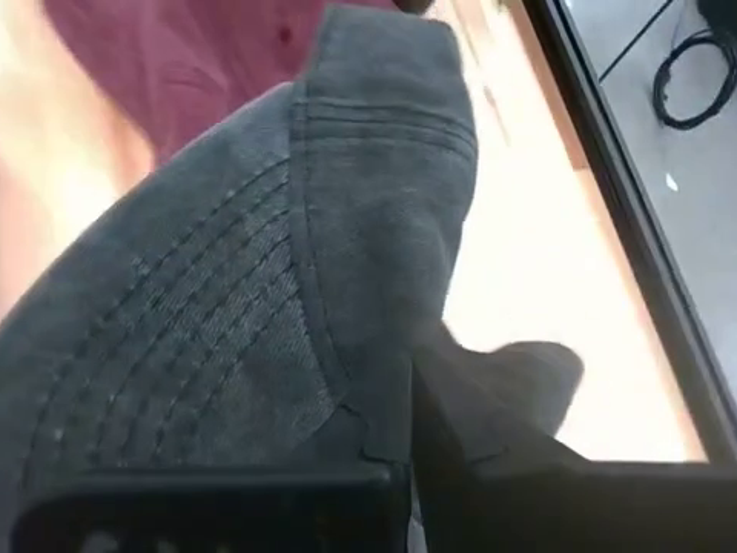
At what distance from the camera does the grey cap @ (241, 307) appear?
4.2 inches.
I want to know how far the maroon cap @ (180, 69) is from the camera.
9.4 inches.
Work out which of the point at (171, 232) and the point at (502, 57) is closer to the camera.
The point at (171, 232).
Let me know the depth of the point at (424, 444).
3.2 inches.
